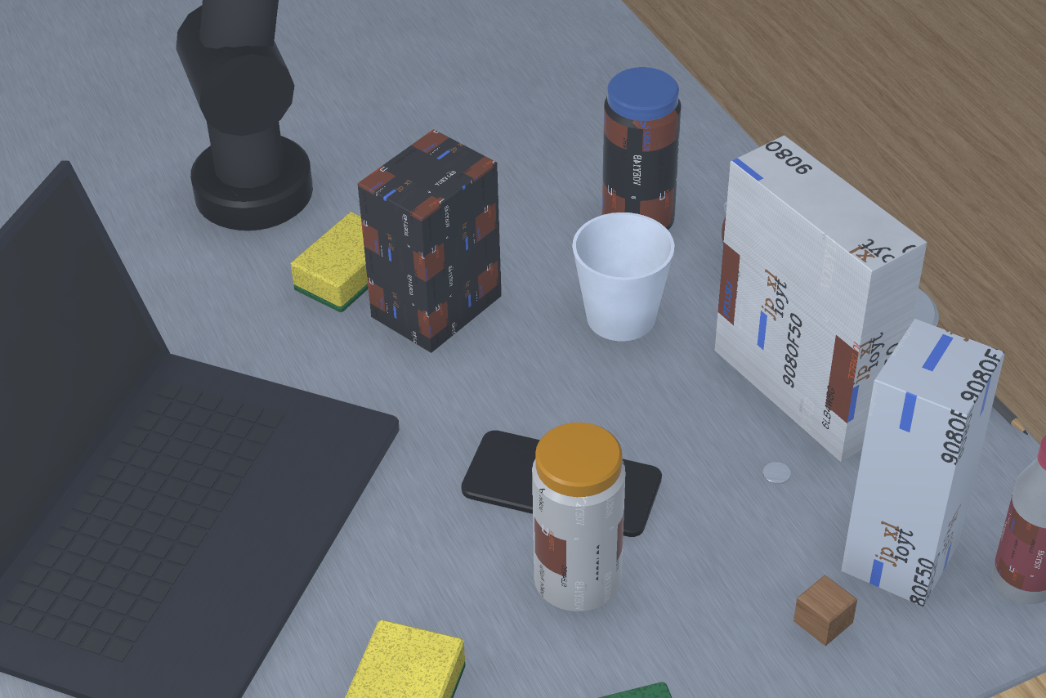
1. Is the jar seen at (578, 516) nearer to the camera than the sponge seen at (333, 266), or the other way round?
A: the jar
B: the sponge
A
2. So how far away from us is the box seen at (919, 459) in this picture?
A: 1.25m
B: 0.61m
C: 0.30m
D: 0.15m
A
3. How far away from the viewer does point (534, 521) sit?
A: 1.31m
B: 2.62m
A
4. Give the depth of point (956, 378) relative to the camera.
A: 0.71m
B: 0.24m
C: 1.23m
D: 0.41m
C
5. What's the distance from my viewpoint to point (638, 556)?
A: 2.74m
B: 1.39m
B
